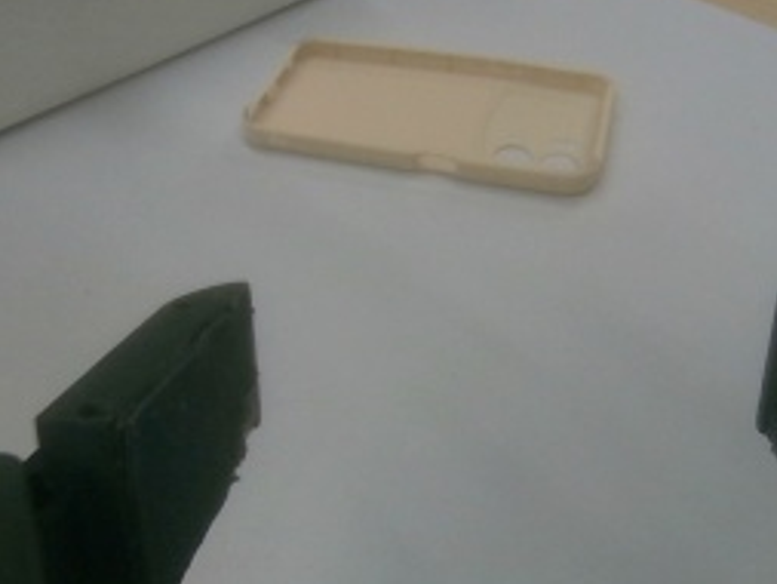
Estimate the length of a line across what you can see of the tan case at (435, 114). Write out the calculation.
Physical span ≈ 16.4 cm
Edge pixels: (266, 91), (610, 139)
Span in the image = √((610 - 266)² + (139 - 91)²) = 347 px
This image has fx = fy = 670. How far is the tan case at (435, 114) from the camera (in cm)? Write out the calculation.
Distance from the camera = focal length · physical span / span in the image = 670 · 16.4 / 347 = 31.7 cm
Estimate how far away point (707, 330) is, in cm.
22.6
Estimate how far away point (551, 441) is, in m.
0.205
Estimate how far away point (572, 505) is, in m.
0.191
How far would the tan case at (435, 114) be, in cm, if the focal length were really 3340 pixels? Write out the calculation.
Distance from the camera = focal length · physical span / span in the image = 3340 · 16.4 / 347 = 157.9 cm
